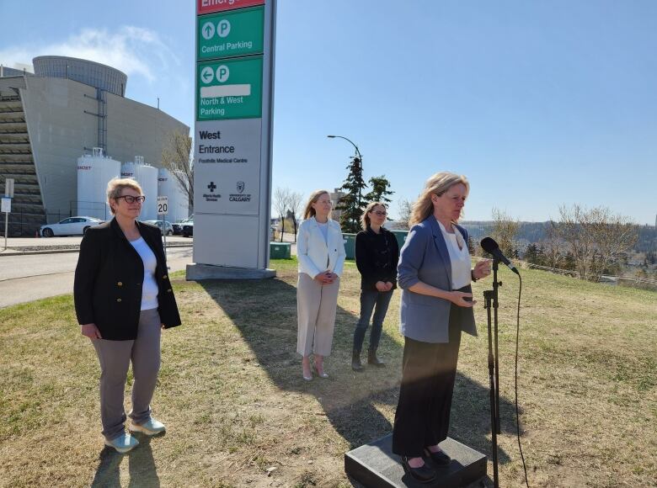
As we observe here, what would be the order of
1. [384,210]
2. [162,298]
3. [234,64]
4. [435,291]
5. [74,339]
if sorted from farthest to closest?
[234,64] → [74,339] → [384,210] → [162,298] → [435,291]

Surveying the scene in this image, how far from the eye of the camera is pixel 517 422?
3.39 metres

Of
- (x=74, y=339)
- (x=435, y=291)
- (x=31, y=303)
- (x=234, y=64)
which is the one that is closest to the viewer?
(x=435, y=291)

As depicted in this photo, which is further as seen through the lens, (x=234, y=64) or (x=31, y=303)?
(x=234, y=64)

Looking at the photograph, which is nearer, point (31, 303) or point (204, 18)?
point (31, 303)

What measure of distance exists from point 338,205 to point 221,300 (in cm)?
2731

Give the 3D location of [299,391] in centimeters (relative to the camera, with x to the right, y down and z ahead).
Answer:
(-30, 153, 426)

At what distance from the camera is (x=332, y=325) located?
4453 mm

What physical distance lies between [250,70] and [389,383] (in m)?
9.83

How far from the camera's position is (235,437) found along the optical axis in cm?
333

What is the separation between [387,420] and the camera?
370 centimetres

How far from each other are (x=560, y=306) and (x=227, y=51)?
36.1 feet

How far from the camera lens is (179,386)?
4.29 m

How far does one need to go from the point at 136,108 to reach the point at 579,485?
7266 centimetres

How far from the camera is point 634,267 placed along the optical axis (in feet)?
153

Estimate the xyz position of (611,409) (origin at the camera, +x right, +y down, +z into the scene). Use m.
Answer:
(2.80, 1.64, 4.07)

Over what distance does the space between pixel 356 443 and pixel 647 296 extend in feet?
42.7

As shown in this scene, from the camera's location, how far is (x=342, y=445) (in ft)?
10.6

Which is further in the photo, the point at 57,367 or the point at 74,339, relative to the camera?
the point at 74,339

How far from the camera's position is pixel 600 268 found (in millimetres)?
41312

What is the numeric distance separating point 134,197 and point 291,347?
3337mm

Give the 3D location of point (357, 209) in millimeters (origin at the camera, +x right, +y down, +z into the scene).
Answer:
(2265, -2659, 32031)

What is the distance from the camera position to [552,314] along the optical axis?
871cm
